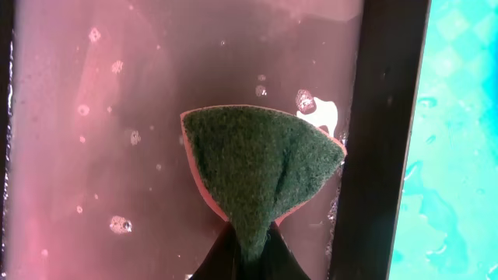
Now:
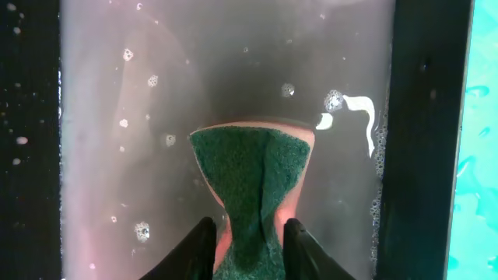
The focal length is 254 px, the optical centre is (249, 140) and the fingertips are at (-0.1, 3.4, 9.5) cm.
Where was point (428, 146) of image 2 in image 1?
[382, 148]
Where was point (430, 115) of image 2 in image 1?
[386, 119]
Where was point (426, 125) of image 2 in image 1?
[382, 128]
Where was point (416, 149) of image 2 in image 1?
[372, 151]
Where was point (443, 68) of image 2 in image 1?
[400, 76]
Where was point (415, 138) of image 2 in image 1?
[372, 140]
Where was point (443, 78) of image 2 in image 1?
[399, 85]
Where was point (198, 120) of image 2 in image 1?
[166, 112]
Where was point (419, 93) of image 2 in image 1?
[378, 98]
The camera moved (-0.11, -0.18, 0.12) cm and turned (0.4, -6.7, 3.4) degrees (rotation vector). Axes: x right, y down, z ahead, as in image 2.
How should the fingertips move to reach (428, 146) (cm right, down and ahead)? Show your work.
In image 1: (382, 148)
Lens distortion: small
Without the rotation = (382, 148) rotated by (-0.4, 6.7, -3.4) degrees = (423, 141)
Parallax in x = 423 − 428 = -5 px, too small to triangulate
Depth by eye ≈ 9.0 cm
Right of the camera = (x − centre x) × depth ÷ focal length = (428 − 249) × 9.0 ÷ 254 = 6.3 cm
Down from the camera = (y − centre y) × depth ÷ focal length = (146 − 140) × 9.0 ÷ 254 = 0.2 cm
From the fingertips = (right, down, depth) − fingertips = (6.3, 0.2, 9.0) − (-0.1, 3.4, 9.5) = (6.4, -3.2, -0.5) cm
If I closed now, would that point be between the fingertips? no
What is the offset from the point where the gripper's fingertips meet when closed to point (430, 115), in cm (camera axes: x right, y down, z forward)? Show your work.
In image 1: (386, 119)
Lens distortion: small
Without the rotation = (386, 119) rotated by (-0.4, 6.7, -3.4) degrees = (425, 110)
Parallax in x = 425 − 430 = -5 px, too small to triangulate
Depth by eye ≈ 8.9 cm
Right of the camera = (x − centre x) × depth ÷ focal length = (430 − 249) × 8.9 ÷ 254 = 6.3 cm
Down from the camera = (y − centre y) × depth ÷ focal length = (115 − 140) × 8.9 ÷ 254 = -0.9 cm
From the fingertips = (right, down, depth) − fingertips = (6.3, -0.9, 8.9) − (-0.1, 3.4, 9.5) = (6.4, -4.3, -0.6) cm
If I closed now, would that point be between the fingertips? no
